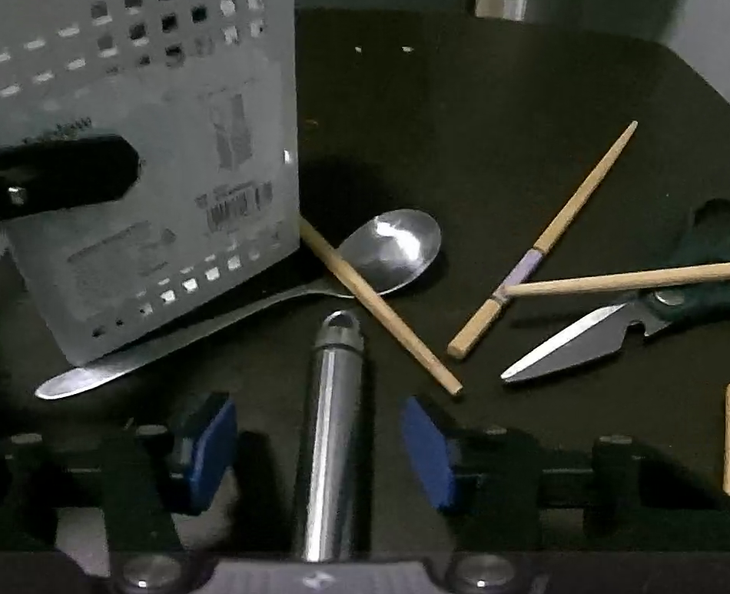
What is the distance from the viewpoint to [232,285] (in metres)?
0.219

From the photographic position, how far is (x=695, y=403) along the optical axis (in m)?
0.186

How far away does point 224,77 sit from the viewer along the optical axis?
0.164m

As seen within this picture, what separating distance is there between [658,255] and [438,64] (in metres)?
0.221

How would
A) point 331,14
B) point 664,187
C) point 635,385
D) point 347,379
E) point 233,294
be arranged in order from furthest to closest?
1. point 331,14
2. point 664,187
3. point 233,294
4. point 635,385
5. point 347,379

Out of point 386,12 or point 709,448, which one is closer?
point 709,448

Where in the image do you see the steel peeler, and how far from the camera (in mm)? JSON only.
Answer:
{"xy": [332, 426], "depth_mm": 153}

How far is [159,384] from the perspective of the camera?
0.618 ft

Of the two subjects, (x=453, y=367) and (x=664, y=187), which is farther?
(x=664, y=187)

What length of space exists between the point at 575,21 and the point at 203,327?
2.260 ft

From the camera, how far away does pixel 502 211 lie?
26.2 cm

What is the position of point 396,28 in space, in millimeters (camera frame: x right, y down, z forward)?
(29, -223, 438)

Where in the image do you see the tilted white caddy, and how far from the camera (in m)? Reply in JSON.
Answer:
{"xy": [128, 103], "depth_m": 0.145}

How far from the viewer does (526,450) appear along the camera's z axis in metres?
0.094

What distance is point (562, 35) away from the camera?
0.448 m

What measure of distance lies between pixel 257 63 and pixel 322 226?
3.68 inches

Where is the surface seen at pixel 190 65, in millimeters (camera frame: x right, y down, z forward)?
(-51, -68, 153)

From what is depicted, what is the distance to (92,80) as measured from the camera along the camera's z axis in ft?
0.436

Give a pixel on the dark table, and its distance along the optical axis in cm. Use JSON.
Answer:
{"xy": [543, 118], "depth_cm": 33.2}

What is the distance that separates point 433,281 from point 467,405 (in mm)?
60
